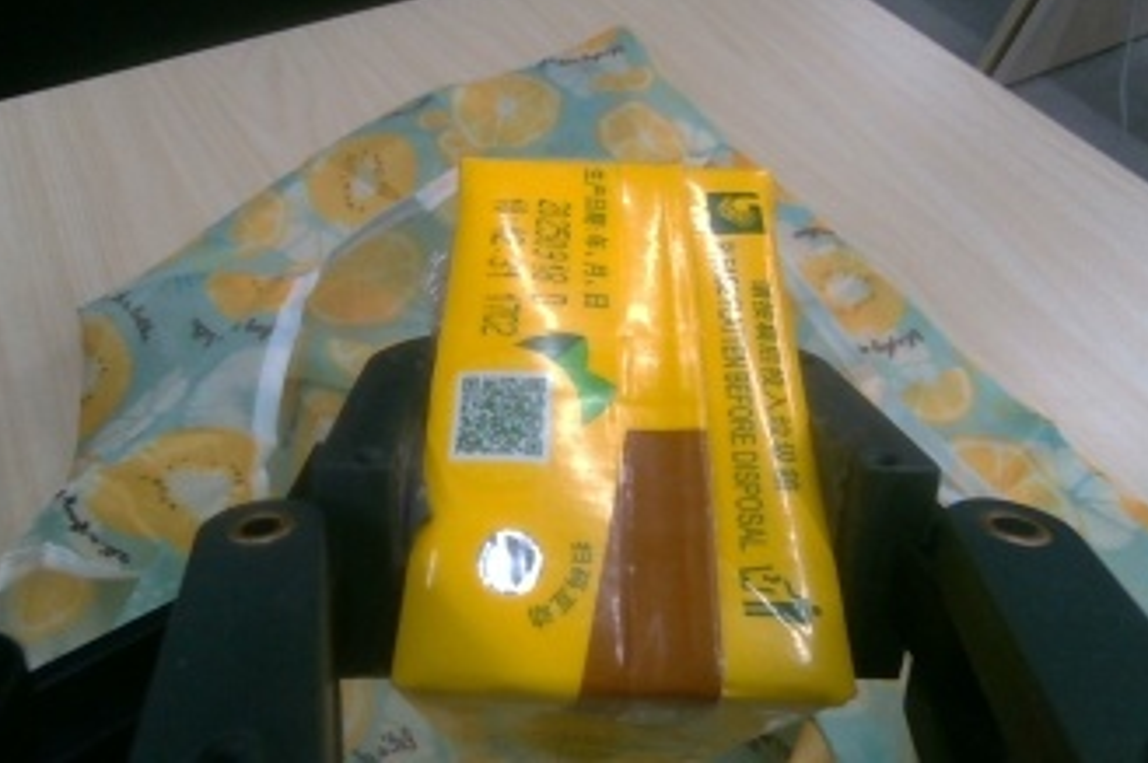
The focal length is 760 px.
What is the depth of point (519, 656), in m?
0.072
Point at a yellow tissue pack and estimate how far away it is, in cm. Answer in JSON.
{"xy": [624, 628], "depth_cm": 7.3}
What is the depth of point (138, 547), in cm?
17.4
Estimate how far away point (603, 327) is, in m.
0.089
